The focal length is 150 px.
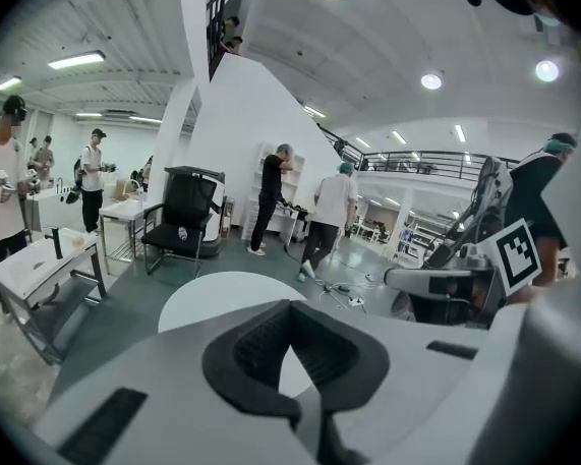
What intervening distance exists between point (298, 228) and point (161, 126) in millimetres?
3006

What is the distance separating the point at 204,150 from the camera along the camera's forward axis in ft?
7.629

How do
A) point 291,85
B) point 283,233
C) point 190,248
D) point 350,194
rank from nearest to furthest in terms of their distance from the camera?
point 190,248, point 350,194, point 283,233, point 291,85

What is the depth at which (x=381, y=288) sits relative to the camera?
2364 millimetres

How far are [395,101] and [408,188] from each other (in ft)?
10.367

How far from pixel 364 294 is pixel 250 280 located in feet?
6.705

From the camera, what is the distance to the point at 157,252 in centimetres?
147.5

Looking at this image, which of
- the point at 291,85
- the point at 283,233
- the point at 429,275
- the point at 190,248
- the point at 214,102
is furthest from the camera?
the point at 291,85

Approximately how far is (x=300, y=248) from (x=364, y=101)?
19.634ft

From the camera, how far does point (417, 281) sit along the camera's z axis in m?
0.146

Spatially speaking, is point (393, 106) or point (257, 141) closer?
point (257, 141)

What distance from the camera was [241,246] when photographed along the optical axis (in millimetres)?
2459

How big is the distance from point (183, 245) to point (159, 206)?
51.7cm

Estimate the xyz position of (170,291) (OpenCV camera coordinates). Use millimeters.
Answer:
(-1053, 530, 1106)

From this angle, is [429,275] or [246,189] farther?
[246,189]

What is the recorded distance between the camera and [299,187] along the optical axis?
3336mm

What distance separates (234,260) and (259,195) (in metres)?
0.974

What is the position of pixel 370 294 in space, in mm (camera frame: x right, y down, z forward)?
(1215, 950, 2097)

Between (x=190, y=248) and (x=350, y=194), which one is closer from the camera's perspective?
(x=190, y=248)

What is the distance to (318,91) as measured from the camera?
471.4 cm

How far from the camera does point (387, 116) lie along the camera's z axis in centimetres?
446.7

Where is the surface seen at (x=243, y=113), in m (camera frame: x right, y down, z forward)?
(-0.869, -2.207, 2.334)

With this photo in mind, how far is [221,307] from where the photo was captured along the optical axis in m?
0.443
